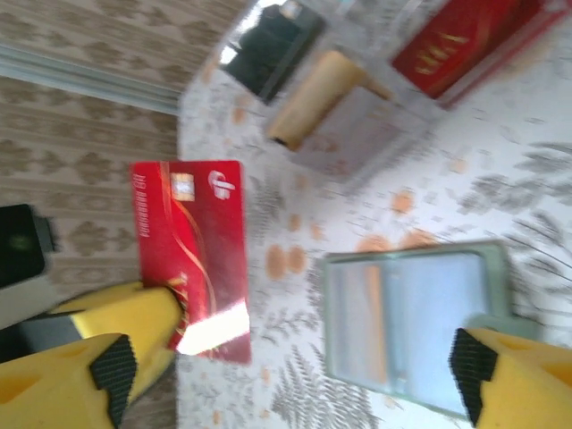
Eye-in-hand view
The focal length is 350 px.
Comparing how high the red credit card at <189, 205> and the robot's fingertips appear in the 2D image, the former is higher.
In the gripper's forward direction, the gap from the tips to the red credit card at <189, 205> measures 6.1cm.
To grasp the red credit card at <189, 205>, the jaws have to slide left.
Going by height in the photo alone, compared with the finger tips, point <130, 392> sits lower.
